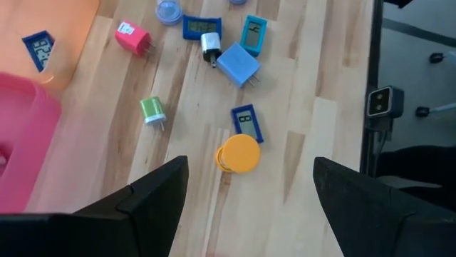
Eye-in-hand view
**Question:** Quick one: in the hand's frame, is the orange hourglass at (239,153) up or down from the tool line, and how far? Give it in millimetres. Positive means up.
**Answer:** -58

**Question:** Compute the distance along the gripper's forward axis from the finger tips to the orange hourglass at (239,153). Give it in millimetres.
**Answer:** 142

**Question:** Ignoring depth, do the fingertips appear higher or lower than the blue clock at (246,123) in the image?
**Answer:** lower

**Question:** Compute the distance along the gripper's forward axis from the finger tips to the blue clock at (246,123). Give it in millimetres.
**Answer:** 245

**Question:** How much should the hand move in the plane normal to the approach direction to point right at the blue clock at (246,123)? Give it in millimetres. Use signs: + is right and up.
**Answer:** 16, -56

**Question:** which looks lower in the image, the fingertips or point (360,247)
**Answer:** point (360,247)

